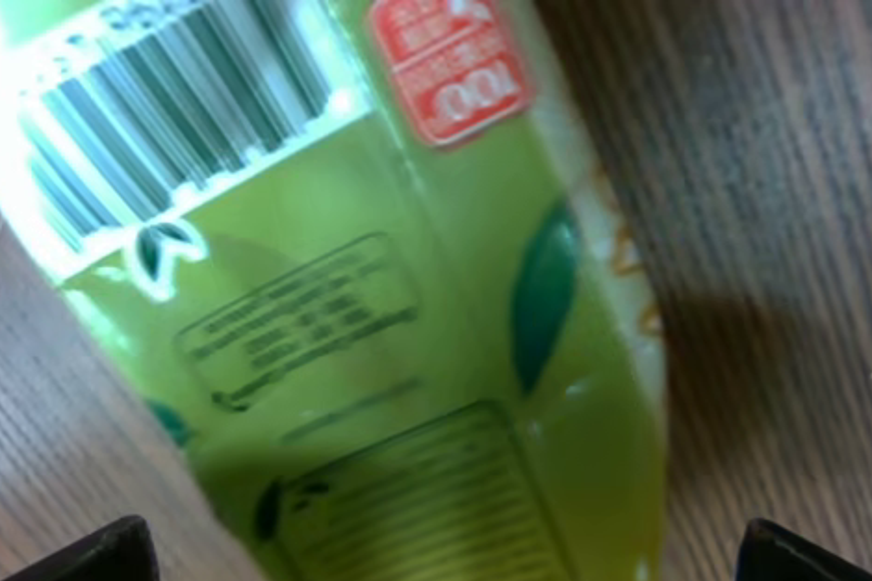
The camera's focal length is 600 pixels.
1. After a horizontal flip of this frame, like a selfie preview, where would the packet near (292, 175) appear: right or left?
right
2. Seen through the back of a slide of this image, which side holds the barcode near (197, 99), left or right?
right
